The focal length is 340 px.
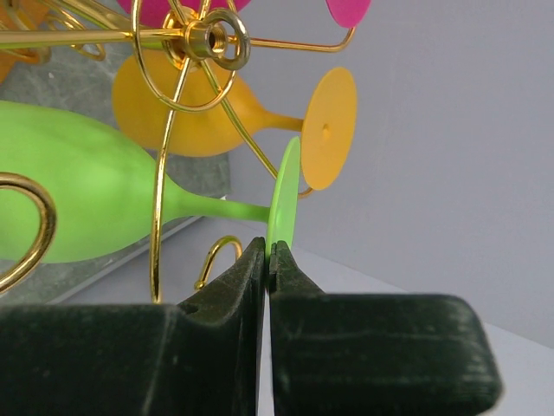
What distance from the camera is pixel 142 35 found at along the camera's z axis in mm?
118

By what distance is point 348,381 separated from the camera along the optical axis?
3.1 cm

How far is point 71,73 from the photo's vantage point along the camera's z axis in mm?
388

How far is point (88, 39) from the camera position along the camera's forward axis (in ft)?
0.348

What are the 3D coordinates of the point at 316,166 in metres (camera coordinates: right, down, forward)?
(0.020, -0.024, 0.212)

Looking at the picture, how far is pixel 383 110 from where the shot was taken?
45.3cm

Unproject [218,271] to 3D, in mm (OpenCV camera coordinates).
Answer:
(-109, 111, 571)

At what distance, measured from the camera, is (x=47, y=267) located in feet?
1.400

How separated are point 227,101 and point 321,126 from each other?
6.7 centimetres

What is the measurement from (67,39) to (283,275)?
0.315ft

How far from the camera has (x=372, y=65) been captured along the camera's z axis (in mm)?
439

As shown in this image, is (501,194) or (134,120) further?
(501,194)

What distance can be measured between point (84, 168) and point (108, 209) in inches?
0.82

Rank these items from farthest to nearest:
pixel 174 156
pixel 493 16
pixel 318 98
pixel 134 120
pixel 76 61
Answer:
pixel 174 156 → pixel 76 61 → pixel 493 16 → pixel 134 120 → pixel 318 98

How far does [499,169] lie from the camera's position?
0.403 meters

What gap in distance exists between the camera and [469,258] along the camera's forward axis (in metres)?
0.459

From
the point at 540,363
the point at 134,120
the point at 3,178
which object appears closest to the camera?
the point at 3,178

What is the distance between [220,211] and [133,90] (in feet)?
0.410

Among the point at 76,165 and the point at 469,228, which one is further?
the point at 469,228

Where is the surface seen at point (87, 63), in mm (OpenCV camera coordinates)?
(-232, -168, 399)

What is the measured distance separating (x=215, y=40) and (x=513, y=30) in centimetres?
35.7

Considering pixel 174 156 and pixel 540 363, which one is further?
pixel 174 156

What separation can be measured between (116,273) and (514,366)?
579 millimetres
